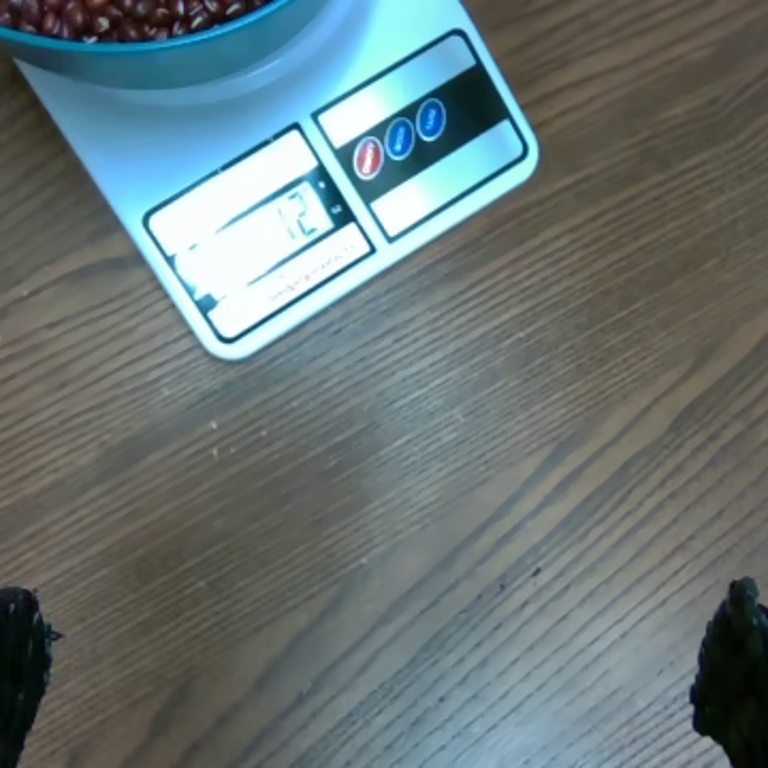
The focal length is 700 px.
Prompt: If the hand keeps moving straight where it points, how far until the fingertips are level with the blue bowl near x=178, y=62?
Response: Close to 15.2cm.

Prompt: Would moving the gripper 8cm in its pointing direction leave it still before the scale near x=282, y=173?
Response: Yes

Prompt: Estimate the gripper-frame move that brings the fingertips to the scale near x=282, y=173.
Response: The gripper should go 3.8cm to the left, 3.0cm up and 19.5cm forward.

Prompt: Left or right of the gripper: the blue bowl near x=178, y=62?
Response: My answer: left.

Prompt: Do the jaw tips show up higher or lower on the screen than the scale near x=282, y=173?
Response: In the photo, the jaw tips appear lower than the scale near x=282, y=173.

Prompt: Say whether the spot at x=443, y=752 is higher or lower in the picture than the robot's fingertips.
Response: The spot at x=443, y=752 is lower in the picture.

